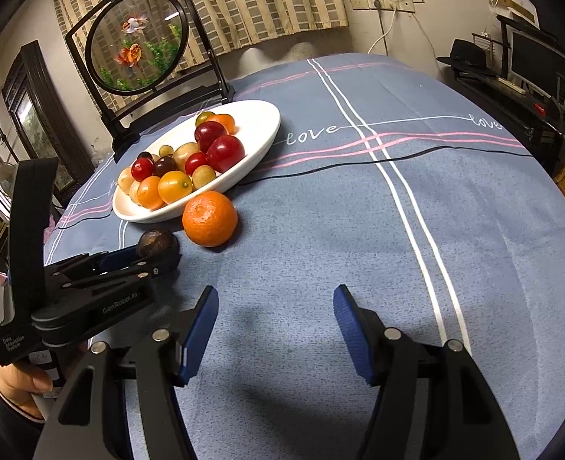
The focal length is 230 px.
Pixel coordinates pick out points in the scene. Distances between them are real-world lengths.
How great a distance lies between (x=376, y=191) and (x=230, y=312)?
0.474ft

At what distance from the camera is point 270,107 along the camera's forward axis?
27.2cm

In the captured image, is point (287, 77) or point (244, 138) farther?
point (287, 77)

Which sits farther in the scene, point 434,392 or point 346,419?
point 346,419

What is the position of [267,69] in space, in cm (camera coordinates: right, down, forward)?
(-4.2, -47.9, 56.0)

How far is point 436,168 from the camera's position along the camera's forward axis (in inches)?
6.52

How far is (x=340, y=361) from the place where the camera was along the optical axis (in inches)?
4.26

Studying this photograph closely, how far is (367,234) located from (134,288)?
0.156 meters

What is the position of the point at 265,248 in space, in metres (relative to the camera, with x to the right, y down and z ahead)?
(-0.013, 0.014, 0.171)

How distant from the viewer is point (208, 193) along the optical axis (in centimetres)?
17.7

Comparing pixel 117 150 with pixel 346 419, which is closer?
pixel 346 419

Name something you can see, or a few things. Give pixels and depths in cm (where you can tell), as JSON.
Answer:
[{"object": "orange mandarin", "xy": [209, 219], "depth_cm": 16.5}, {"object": "black stand", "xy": [137, 44]}]

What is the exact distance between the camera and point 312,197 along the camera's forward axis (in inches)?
7.45

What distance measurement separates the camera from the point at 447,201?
5.79 inches

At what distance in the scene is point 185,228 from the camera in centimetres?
17.2

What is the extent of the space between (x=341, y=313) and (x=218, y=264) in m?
0.105

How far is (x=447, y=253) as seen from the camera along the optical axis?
0.410 ft

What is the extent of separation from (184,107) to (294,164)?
434mm
